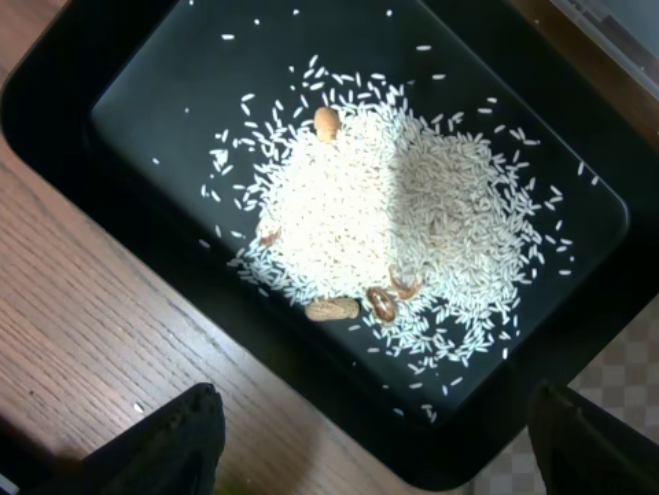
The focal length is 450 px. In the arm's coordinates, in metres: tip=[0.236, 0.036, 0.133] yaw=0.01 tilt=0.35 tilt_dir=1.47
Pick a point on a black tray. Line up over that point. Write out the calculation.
Black tray: at (129, 62)
Spot straight below the gripper: (359, 283)
Gap right in the image ~ -0.116 m
Gap up in the image ~ 0.110 m
Image right, in the arm's axes = (cos(yaw), sin(yaw)) = (cos(0.01), sin(0.01)) = (1.000, 0.010)
Image up, in the arm's axes = (-sin(yaw), cos(yaw)) = (-0.010, 1.000)
Move = gap right * image right + gap up * image up = -0.116 * (1.000, 0.010) + 0.110 * (-0.010, 1.000) = (-0.117, 0.109) m
New position = tip + move = (0.236, 0.036) + (-0.117, 0.109) = (0.119, 0.145) m
Distance to move = sqrt((-0.117)**2 + 0.109**2) = 0.160 m
Lined up to begin with (within 0.02 m)? 0.160 >= 0.02, so no
